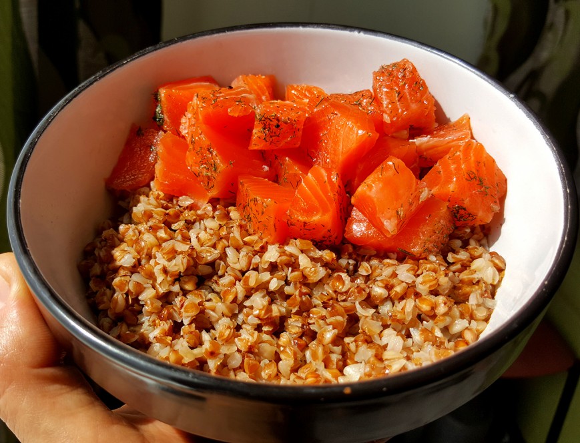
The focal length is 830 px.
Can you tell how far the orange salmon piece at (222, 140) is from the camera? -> 247 millimeters.
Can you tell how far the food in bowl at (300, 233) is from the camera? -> 239 millimeters.
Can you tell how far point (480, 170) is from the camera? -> 242 millimeters.
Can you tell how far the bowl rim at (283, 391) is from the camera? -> 180 millimeters.
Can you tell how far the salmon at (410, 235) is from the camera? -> 238 millimeters.
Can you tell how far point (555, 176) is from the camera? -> 223 millimeters.
